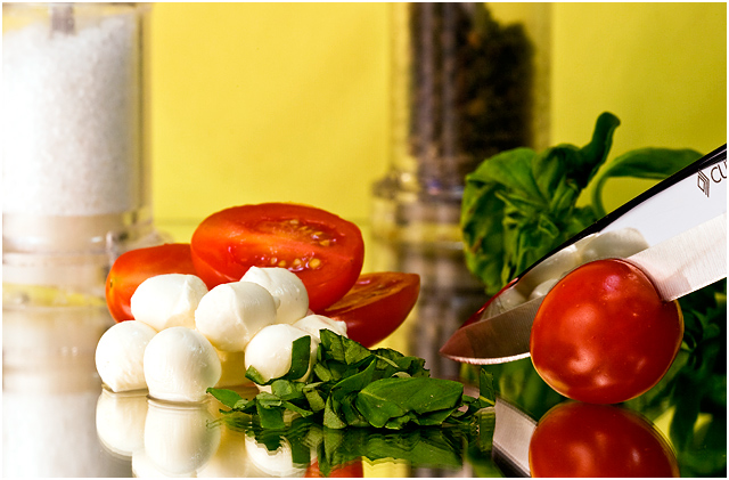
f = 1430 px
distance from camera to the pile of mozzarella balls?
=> It's roughly 43.6 cm from the lens.
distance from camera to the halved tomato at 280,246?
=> It's roughly 50.4 cm from the lens.
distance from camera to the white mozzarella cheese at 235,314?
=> It's roughly 43.2 cm from the lens.
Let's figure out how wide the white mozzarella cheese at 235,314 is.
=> About 2.5 cm, judging by the image.
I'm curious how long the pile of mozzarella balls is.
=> Estimated 7.7 cm.
